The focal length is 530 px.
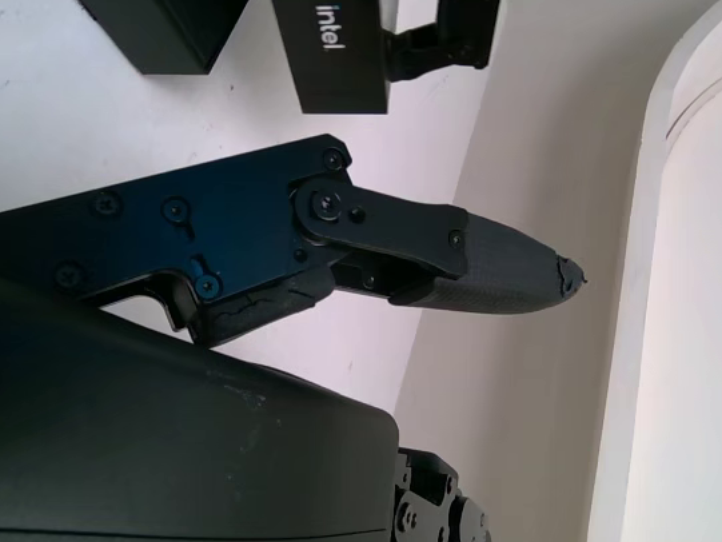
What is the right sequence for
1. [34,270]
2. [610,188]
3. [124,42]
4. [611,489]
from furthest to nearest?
[610,188] → [611,489] → [124,42] → [34,270]

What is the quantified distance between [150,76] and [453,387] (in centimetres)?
60.6

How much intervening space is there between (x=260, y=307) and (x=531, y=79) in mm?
928

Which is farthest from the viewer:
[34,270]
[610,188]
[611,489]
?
[610,188]

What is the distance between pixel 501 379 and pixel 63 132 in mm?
635

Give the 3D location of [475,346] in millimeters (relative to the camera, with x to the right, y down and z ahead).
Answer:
(164, 108, 745)

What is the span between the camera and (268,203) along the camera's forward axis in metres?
0.085

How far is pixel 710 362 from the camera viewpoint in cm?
68.0

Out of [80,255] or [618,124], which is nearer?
[80,255]

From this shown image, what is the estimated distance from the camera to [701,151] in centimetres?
81.1

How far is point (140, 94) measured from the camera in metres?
0.229

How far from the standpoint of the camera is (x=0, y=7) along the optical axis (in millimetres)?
174

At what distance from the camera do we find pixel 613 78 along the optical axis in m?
0.862

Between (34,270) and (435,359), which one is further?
(435,359)

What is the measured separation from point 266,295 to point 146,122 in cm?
18.5

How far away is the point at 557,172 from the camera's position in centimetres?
82.8

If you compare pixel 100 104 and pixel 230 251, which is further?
pixel 100 104

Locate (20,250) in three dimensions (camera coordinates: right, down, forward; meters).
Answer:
(-0.044, -0.003, 0.068)

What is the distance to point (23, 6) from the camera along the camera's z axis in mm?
180

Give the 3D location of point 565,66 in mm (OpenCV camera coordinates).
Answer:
(346, -347, 889)

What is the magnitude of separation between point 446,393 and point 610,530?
0.257 meters

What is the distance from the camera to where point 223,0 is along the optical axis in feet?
0.682

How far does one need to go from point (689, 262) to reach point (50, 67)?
80.6 centimetres
